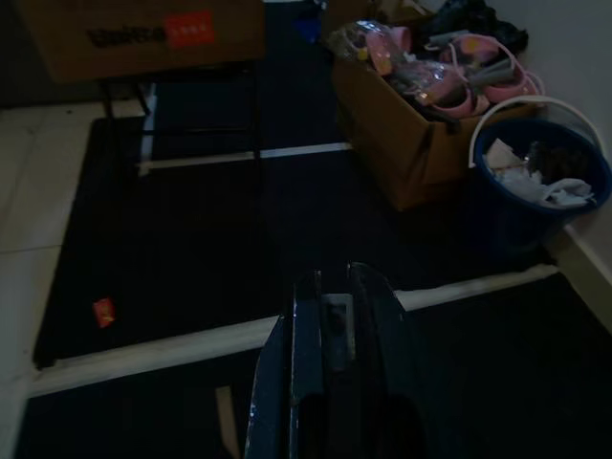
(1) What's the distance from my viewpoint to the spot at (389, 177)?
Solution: The distance from the camera to the spot at (389, 177) is 112.7 cm.
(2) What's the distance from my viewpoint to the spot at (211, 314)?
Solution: The distance from the camera to the spot at (211, 314) is 92.8 cm.
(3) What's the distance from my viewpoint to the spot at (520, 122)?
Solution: The distance from the camera to the spot at (520, 122) is 95.2 cm.
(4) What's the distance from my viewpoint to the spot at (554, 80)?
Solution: The distance from the camera to the spot at (554, 80) is 101.2 cm.
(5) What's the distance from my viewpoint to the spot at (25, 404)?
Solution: The distance from the camera to the spot at (25, 404) is 79.2 cm.
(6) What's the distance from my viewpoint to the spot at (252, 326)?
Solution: The distance from the camera to the spot at (252, 326) is 90.9 cm.
